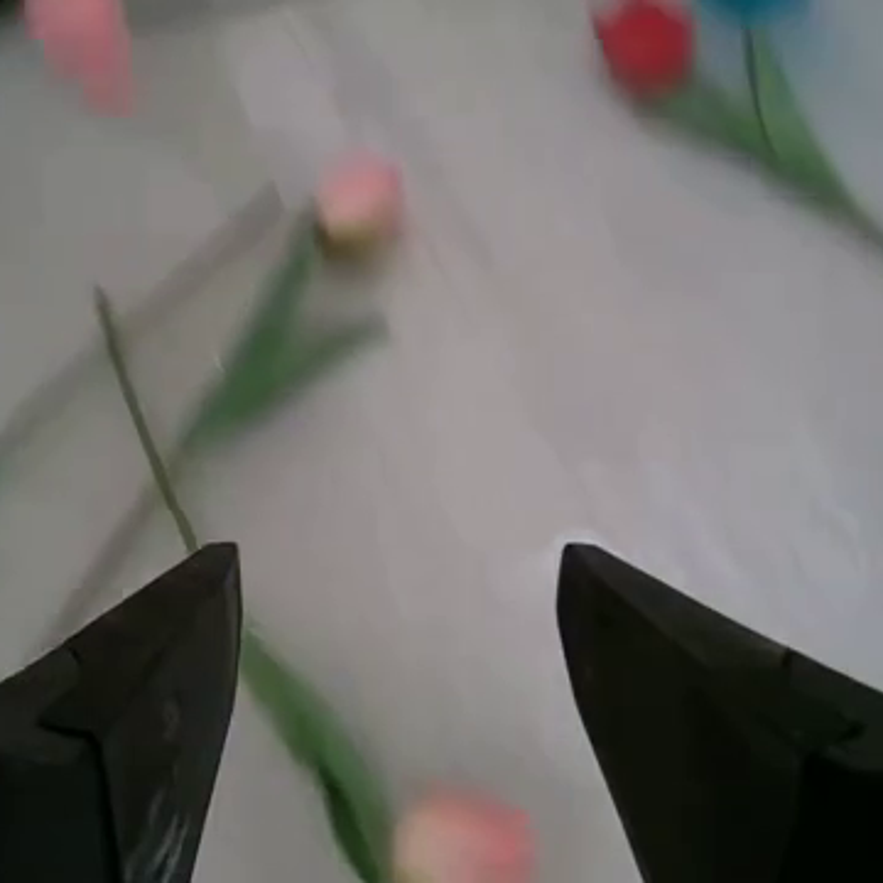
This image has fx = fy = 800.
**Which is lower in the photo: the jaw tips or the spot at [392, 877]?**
The spot at [392, 877] is lower in the photo.

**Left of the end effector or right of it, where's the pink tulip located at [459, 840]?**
From what I can see, right.

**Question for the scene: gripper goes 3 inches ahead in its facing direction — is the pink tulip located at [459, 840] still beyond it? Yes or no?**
yes

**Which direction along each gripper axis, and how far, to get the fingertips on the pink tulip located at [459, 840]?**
The gripper should go 1.2 inches to the right, 5.6 inches down and 3.5 inches forward.

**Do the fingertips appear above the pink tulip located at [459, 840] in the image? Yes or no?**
Yes.

